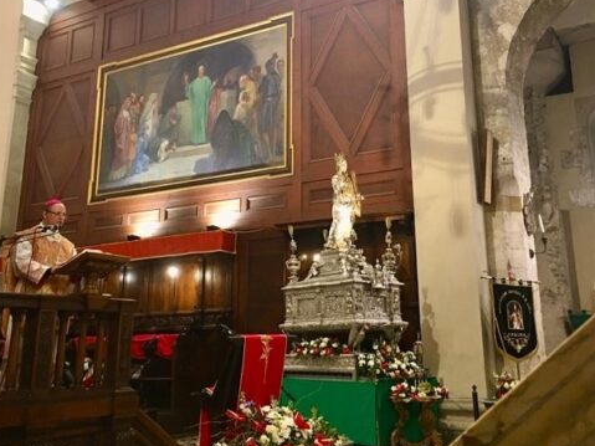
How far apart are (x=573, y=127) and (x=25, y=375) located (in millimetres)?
13826

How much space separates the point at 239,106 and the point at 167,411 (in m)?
5.67

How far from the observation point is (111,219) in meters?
11.5

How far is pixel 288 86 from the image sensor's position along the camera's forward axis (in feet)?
32.8

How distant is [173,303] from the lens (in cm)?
973

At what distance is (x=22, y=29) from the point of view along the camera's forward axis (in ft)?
43.2

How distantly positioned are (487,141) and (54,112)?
953 centimetres

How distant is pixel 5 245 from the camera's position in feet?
16.2

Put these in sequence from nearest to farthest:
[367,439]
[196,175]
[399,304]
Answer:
[367,439]
[399,304]
[196,175]

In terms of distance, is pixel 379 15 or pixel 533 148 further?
pixel 533 148

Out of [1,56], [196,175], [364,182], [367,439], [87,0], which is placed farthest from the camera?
[87,0]

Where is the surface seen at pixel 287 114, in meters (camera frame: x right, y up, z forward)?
(-0.17, 1.87, 9.89)

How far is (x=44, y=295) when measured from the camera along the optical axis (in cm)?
331

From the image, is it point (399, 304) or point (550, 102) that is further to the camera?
point (550, 102)

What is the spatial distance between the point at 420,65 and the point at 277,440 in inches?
269

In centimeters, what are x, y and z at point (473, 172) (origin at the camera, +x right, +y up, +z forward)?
(241, 69, 776)

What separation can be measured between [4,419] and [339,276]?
14.4 ft

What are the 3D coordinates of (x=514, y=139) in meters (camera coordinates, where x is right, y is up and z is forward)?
(3.19, 1.22, 8.33)

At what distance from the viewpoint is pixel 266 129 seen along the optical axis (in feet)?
33.1

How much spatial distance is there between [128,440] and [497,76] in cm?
708

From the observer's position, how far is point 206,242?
31.3 feet

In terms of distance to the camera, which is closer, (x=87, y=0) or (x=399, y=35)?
(x=399, y=35)

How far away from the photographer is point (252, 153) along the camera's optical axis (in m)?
10.2
